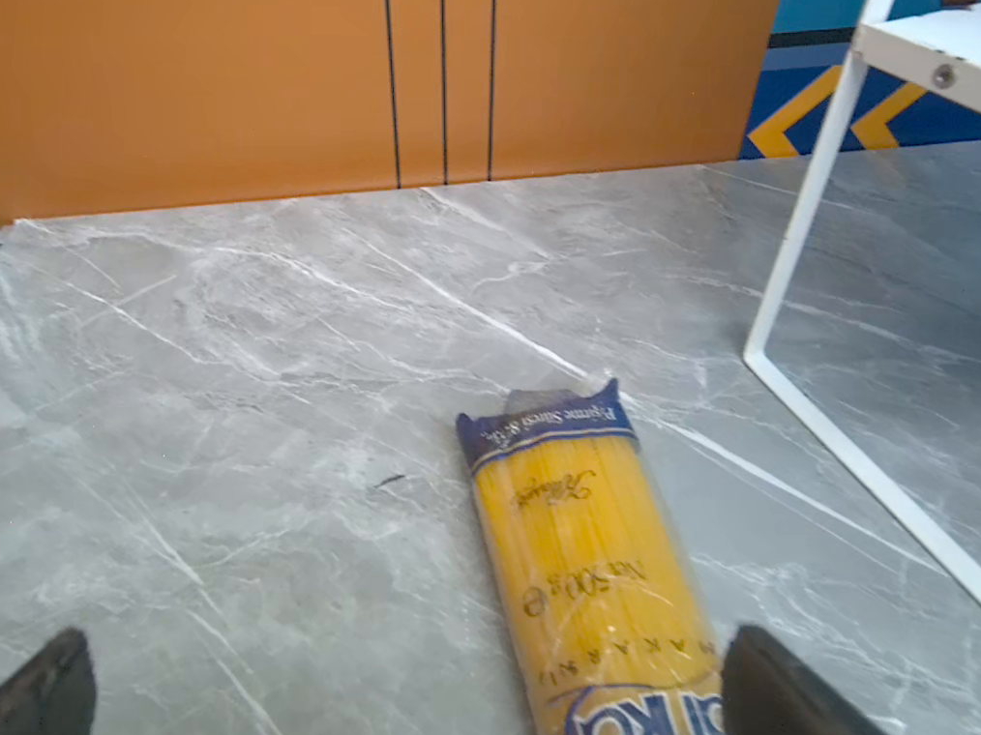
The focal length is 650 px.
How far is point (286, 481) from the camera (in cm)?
30.4
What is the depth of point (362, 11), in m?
0.444
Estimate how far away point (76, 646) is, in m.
0.089
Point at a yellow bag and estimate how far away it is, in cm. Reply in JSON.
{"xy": [617, 651], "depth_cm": 21.0}
